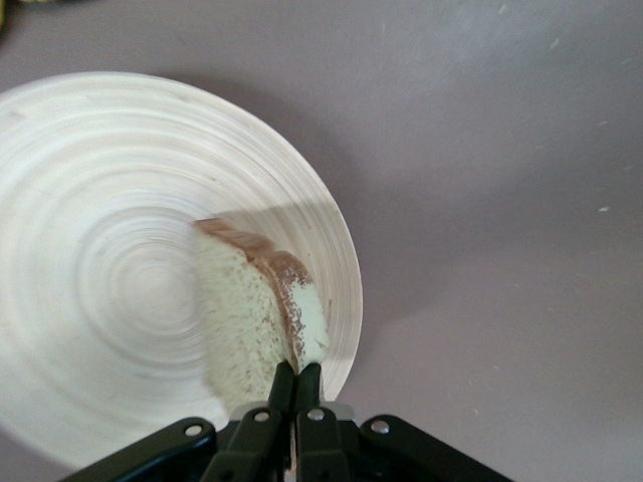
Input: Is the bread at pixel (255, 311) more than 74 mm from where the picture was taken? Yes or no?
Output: yes
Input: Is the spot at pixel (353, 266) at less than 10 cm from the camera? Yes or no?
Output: no
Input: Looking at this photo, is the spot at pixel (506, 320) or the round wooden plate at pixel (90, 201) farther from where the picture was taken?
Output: the spot at pixel (506, 320)
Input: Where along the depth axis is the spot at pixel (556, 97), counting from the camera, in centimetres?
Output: about 26.4 cm
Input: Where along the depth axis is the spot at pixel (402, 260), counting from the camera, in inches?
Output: about 11.7 in
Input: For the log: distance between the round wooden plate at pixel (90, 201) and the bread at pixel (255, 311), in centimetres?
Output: about 16.8 cm
